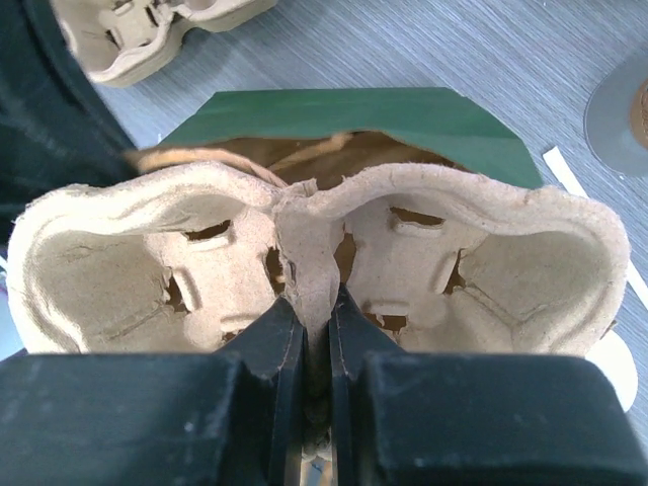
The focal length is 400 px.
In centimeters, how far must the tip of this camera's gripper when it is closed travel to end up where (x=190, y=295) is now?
5.1

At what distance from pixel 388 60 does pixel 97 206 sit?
33.8cm

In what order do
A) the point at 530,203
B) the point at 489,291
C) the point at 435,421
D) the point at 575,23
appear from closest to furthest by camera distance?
the point at 435,421 < the point at 530,203 < the point at 489,291 < the point at 575,23

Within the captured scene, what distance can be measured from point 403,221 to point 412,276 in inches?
0.90

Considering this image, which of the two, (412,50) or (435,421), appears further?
(412,50)

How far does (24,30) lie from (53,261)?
0.216 feet

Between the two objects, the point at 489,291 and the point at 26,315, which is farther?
the point at 489,291

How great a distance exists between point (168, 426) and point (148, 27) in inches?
16.84

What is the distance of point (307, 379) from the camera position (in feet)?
0.323

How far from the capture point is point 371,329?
94 mm

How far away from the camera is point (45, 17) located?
0.106 metres

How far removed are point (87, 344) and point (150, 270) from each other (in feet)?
0.110

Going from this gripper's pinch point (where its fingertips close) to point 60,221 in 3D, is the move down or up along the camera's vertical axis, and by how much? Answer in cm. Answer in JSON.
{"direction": "up", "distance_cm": 2.4}

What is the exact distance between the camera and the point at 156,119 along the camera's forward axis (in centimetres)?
40.7

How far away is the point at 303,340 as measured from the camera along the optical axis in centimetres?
9.2

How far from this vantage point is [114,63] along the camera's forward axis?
33.8 cm

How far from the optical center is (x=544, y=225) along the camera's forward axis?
105mm

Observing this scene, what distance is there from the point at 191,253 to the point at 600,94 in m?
0.396

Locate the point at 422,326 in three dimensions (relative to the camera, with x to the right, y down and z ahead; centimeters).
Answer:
(3.8, 3.3, 15.6)

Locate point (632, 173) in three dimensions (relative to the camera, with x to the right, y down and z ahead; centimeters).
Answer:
(28.8, -6.5, 36.8)

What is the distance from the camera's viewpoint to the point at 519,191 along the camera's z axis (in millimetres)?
100

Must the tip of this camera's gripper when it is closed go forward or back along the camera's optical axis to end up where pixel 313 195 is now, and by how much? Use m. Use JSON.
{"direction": "back", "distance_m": 0.056}

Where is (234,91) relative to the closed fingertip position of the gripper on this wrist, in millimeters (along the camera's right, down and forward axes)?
(-88, -168, 244)

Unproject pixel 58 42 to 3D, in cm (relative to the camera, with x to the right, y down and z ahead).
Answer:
(-7.7, -5.8, 11.3)

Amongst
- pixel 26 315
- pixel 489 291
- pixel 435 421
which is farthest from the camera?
pixel 489 291

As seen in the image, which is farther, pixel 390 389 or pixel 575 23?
pixel 575 23

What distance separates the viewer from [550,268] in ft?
0.406
